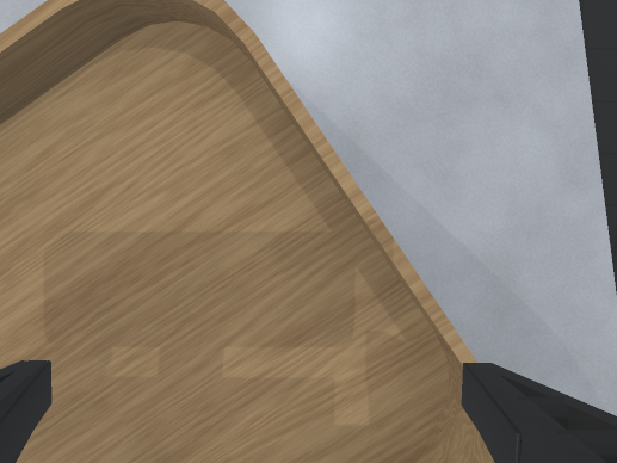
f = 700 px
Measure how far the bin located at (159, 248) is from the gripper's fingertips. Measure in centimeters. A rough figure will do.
Approximately 14cm.
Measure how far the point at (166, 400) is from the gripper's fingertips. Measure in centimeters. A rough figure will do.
Approximately 15cm.
